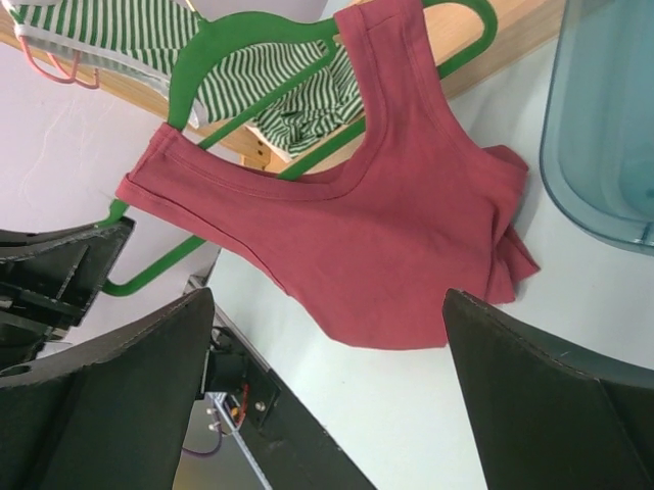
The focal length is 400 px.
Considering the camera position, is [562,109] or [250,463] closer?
[562,109]

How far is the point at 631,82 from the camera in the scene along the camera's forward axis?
1.144 feet

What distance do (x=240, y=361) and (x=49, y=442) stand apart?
59.2 cm

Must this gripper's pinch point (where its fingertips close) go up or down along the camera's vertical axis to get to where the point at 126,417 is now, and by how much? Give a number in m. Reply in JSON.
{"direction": "down", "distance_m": 0.020}

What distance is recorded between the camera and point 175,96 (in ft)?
0.94

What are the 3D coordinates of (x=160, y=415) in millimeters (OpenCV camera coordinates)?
(-45, 44, 104)

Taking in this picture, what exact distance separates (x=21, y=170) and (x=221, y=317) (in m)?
0.41

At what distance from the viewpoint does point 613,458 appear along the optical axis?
0.06 meters

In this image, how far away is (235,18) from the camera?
0.28m

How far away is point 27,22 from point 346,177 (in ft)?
1.03

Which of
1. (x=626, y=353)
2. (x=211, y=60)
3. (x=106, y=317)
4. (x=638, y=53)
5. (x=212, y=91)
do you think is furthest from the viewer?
(x=106, y=317)

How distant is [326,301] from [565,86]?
266 mm

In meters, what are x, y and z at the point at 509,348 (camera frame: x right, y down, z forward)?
(0.042, 0.024, 0.094)

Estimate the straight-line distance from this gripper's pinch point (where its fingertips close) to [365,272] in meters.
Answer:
0.21

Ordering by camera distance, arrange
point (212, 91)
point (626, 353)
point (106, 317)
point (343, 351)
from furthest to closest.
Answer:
1. point (106, 317)
2. point (343, 351)
3. point (212, 91)
4. point (626, 353)

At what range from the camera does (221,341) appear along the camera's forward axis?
0.70 m

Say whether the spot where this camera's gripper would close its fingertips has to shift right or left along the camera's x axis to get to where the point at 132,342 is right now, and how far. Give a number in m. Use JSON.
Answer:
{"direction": "left", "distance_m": 0.045}

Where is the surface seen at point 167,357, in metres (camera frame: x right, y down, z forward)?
(-0.044, 0.030, 0.107)

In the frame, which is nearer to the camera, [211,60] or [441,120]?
[211,60]

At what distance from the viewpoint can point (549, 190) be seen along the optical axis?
300 mm

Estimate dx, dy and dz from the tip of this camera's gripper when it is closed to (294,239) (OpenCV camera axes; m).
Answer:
(-0.030, -0.024, 0.194)

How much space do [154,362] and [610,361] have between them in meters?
0.10

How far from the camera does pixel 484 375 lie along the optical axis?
0.360 ft

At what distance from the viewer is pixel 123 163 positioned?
0.73 m

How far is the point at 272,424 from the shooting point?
57.1cm

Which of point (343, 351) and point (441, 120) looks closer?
point (441, 120)

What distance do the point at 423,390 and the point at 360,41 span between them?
1.110ft
